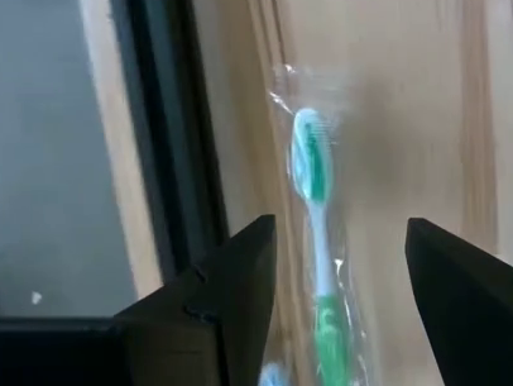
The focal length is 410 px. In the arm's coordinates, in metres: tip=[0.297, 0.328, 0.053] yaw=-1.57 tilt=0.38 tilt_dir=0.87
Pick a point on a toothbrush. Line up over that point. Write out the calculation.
Toothbrush: pixel (312, 166)
Going straight down, the gripper lands at: (368, 215)
Error right in the image ≈ -0.017 m
Error up in the image ≈ 0.018 m
Image right, in the arm's axes = (cos(yaw), sin(yaw)) = (cos(-1.57), sin(-1.57)) = (0.001, -1.000)
Image up, in the arm's axes = (-sin(yaw), cos(yaw)) = (1.000, 0.001)
Move = error right * image right + error up * image up = -0.017 * (0.001, -1.000) + 0.018 * (1.000, 0.001) = (0.018, 0.017) m
Goal = tip + move = (0.297, 0.328) + (0.018, 0.017) = (0.315, 0.345) m
Length of the move = sqrt(0.018^2 + 0.017^2) = 0.025 m
Lined up before moving (within 0.02 m)? 0.025 >= 0.02, so no
